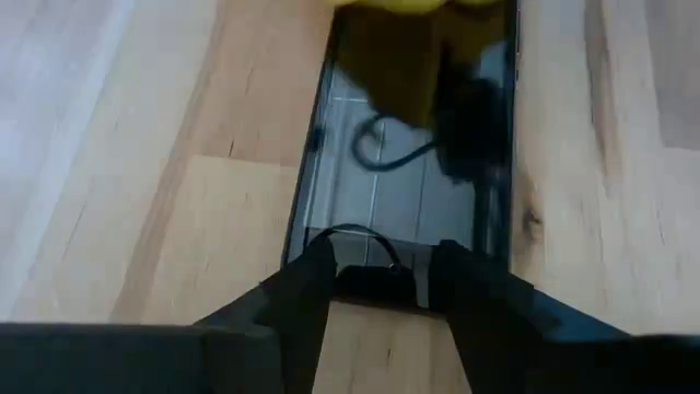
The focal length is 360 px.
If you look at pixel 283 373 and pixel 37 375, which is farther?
pixel 283 373

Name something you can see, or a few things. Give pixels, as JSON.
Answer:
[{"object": "black smartphone", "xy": [410, 164]}]

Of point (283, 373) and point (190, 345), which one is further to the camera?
point (283, 373)

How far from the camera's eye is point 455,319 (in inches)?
3.54

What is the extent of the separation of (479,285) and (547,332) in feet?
0.067

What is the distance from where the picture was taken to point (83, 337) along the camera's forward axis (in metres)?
0.035

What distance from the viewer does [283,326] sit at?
0.060 m

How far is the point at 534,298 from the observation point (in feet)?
0.227

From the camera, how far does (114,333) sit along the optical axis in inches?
1.42

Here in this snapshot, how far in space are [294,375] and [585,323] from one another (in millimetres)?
52

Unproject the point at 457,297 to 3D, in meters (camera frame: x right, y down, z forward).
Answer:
(0.026, 0.024, 0.088)

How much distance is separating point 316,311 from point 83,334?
5.1cm

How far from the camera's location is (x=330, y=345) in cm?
11.6

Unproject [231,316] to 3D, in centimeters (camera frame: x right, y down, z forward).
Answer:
(-2.1, 2.0, 6.2)

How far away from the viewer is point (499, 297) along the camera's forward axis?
0.230ft

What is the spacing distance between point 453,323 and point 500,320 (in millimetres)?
24

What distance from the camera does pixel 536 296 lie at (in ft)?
0.231
